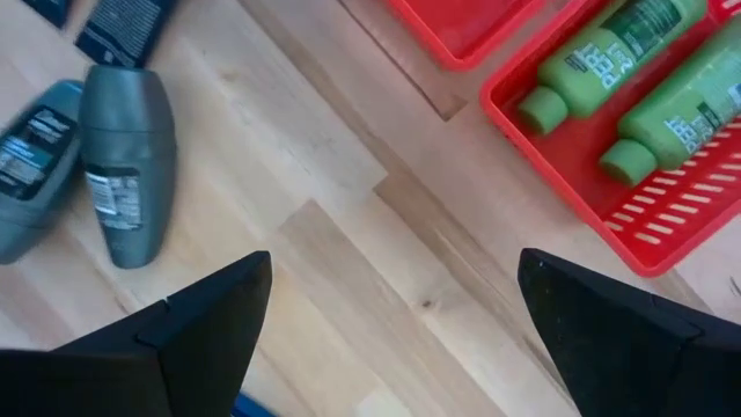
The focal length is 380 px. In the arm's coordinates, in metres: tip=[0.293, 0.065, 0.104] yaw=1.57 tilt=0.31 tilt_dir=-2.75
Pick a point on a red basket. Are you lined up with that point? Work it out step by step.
Red basket: at (556, 139)
Where the gripper would land: (410, 225)
Offset right in the picture ≈ 0.081 m
Offset up in the picture ≈ 0.051 m
Picture right, in the arm's axes = (cos(yaw), sin(yaw)) = (cos(1.57), sin(1.57)) = (0.001, 1.000)
Picture up, in the arm's axes = (-sin(yaw), cos(yaw)) = (-1.000, 0.001)
Move = offset right × picture right + offset up × picture up = 0.081 × (0.001, 1.000) + 0.051 × (-1.000, 0.001) = (-0.051, 0.081) m
New position = tip + move = (0.293, 0.065) + (-0.051, 0.081) = (0.242, 0.146) m
Length of the move = √((-0.051)² + 0.081²) = 0.096 m
Lined up (within 0.02 m)? 0.096 ≥ 0.02, so no
